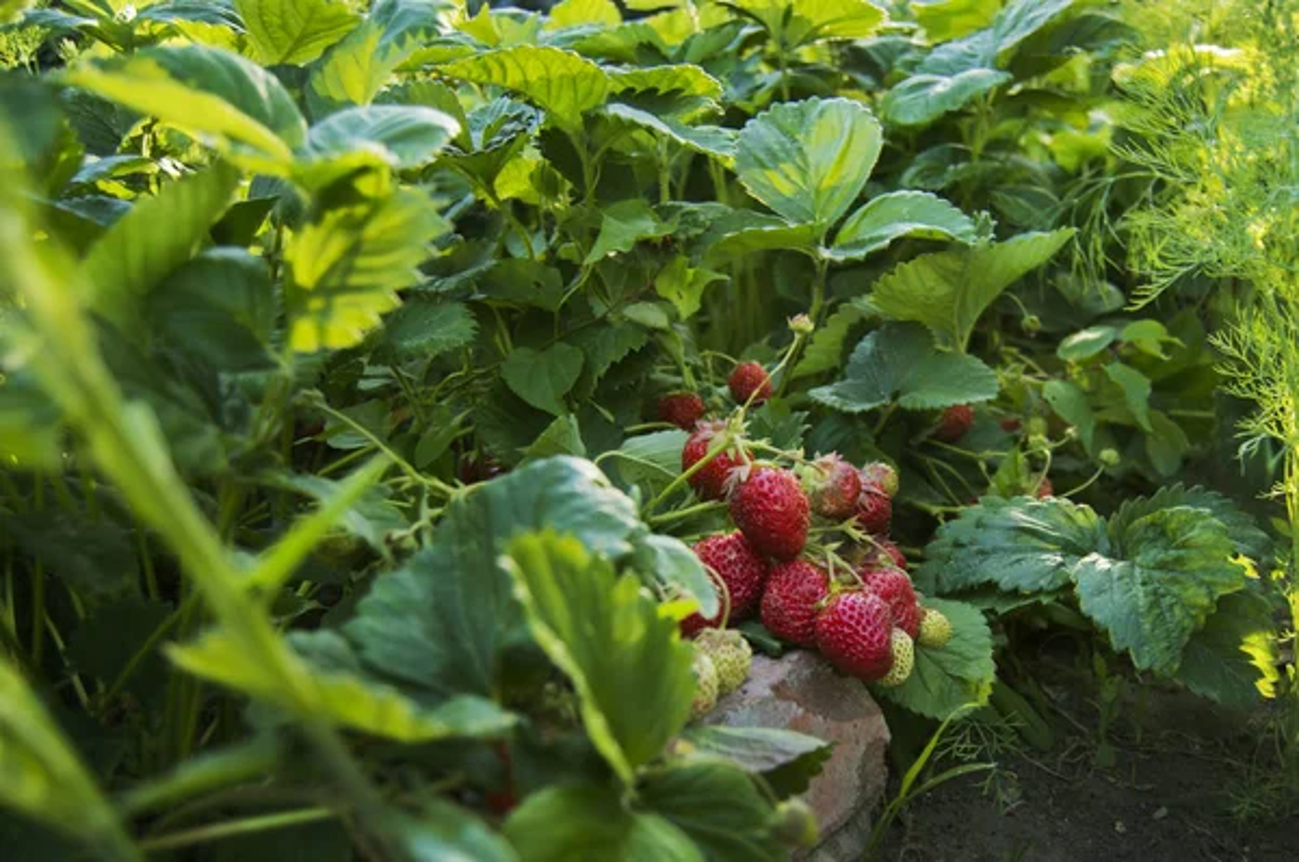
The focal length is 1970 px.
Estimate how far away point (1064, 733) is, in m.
0.799
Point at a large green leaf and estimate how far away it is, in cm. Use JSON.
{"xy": [340, 691], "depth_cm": 44.8}
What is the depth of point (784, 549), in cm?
68.2
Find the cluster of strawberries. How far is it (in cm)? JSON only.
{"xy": [784, 557], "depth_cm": 68.8}
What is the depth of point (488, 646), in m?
0.514
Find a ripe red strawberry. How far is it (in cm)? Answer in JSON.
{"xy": [732, 577], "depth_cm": 68.7}
